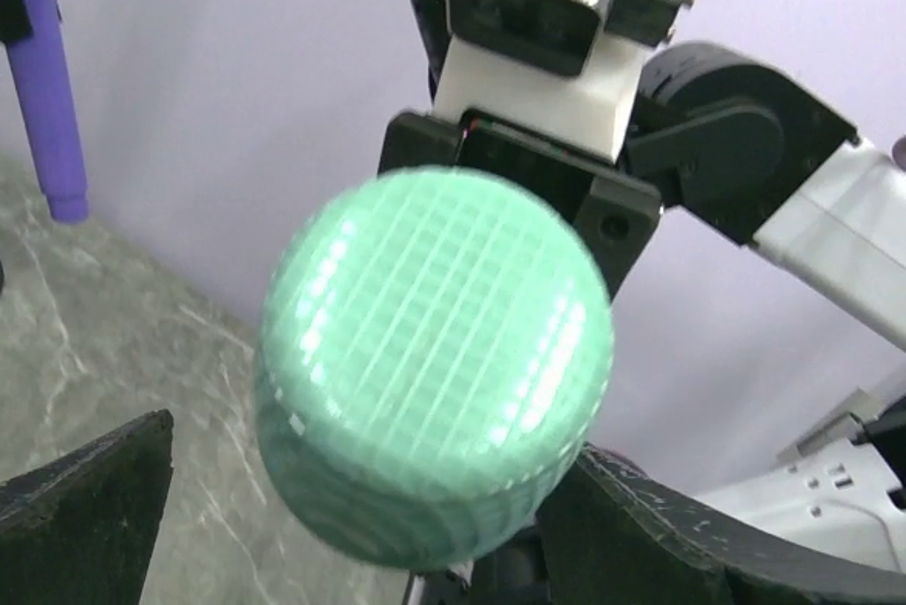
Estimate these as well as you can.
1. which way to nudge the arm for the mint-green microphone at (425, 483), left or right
right
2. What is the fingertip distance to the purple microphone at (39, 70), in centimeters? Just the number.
38.6
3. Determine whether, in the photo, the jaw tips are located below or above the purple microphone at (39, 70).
below
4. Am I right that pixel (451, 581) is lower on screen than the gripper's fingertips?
yes
